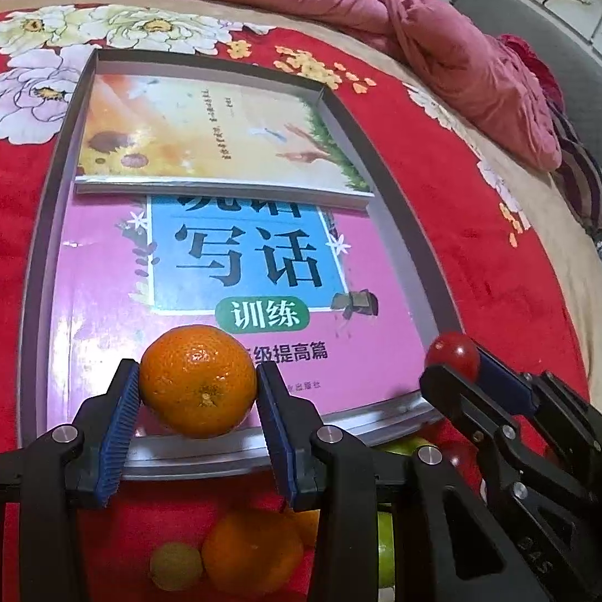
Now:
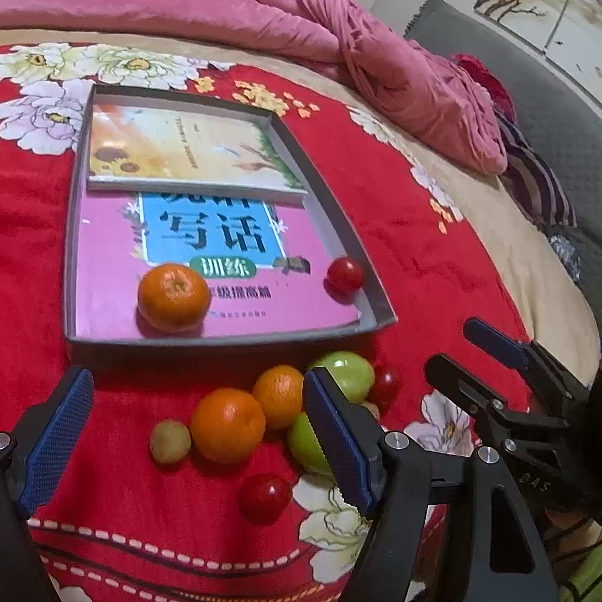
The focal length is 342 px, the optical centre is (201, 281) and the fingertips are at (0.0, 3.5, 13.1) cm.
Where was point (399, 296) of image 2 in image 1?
[474, 336]
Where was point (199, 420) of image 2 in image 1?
[214, 545]
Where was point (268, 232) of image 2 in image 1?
[325, 254]
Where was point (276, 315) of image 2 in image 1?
[334, 386]
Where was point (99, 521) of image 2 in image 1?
out of view
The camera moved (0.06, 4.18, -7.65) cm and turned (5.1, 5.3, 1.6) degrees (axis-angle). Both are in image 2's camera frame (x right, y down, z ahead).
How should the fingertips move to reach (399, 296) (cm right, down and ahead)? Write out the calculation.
Same point in image 1: (474, 336)
Lens distortion: too large to triangulate
Depth ~ 28.8 cm
Right of the camera ~ 19.0 cm
Down from the camera ~ 1.5 cm
Offset = (right, down, depth) - fingertips = (19.0, 1.5, 28.8) - (0.0, 3.5, 13.1) = (19.0, -2.0, 15.7) cm
Between the fingers? no
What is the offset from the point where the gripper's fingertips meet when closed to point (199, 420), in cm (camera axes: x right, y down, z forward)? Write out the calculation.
Same point in image 1: (214, 545)
Lens distortion: too large to triangulate
Depth ~ 16.5 cm
Right of the camera ~ -0.1 cm
Down from the camera ~ 7.1 cm
Offset = (right, down, depth) - fingertips = (-0.1, 7.1, 16.5) - (0.0, 3.5, 13.1) = (-0.1, 3.6, 3.4) cm
Between the fingers? no
